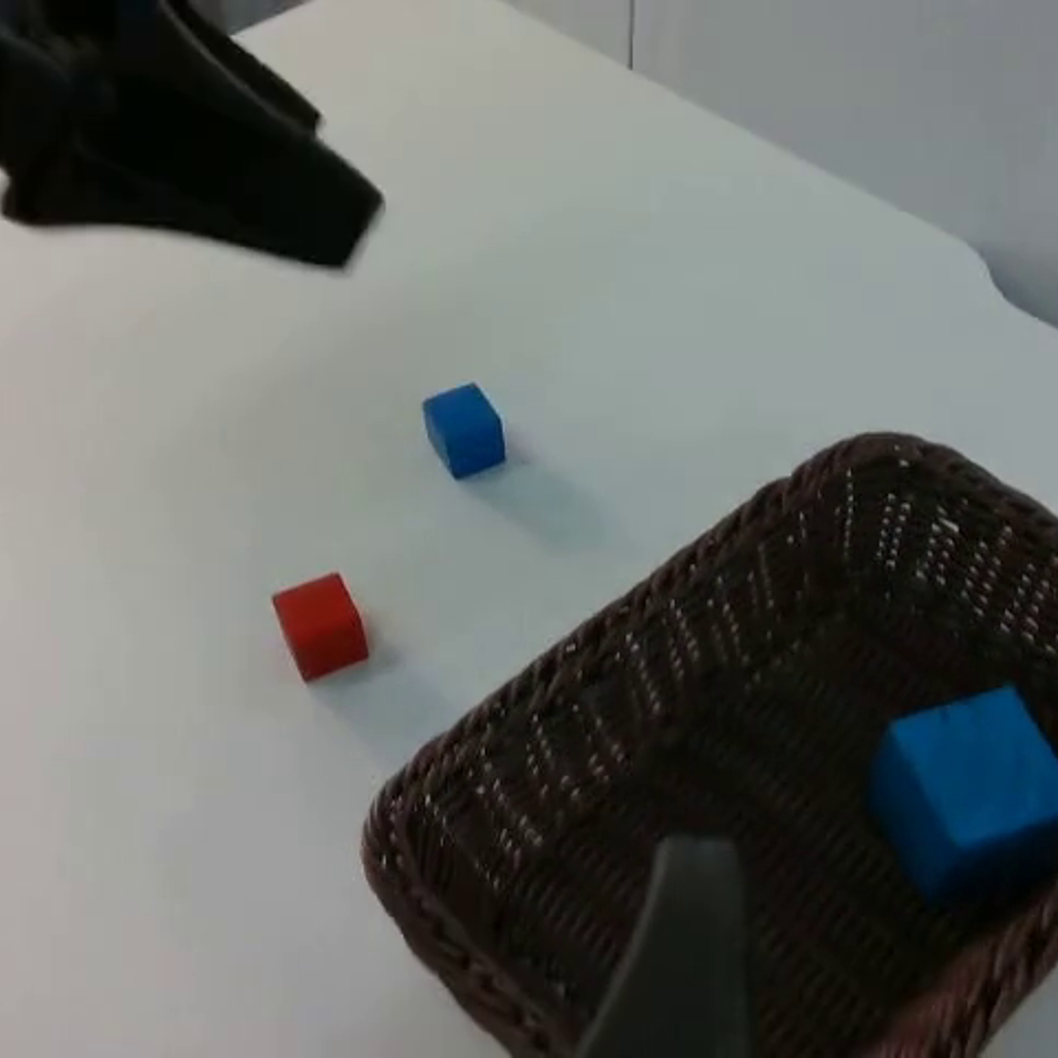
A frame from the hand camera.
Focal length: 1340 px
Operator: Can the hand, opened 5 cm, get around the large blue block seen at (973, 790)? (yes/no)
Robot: no
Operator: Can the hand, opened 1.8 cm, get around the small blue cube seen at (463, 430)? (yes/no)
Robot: no
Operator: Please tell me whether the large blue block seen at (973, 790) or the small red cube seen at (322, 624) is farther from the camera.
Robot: the small red cube
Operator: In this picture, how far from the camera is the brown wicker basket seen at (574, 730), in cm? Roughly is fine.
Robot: about 49 cm
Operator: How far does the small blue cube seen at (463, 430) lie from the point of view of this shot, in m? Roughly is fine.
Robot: about 0.62 m
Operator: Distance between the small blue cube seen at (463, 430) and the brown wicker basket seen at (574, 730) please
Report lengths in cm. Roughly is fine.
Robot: about 19 cm
